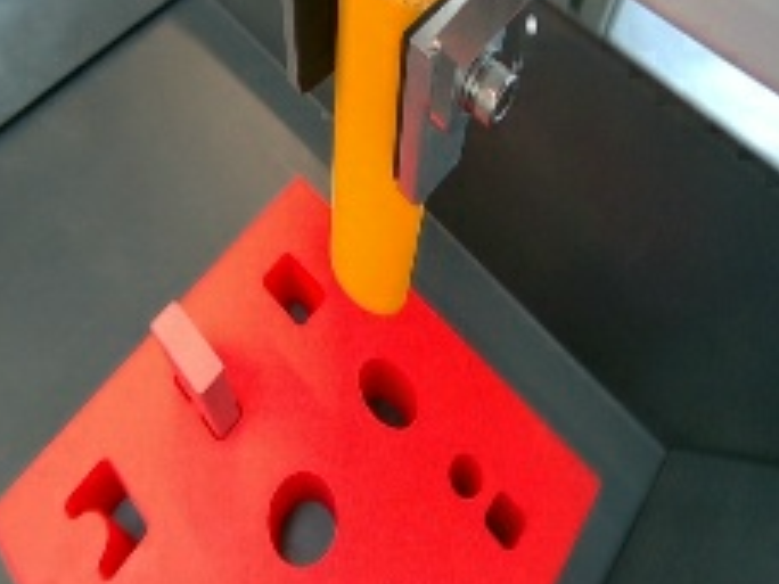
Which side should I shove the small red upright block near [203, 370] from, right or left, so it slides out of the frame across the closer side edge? Right
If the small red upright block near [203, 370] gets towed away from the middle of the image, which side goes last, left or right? Right
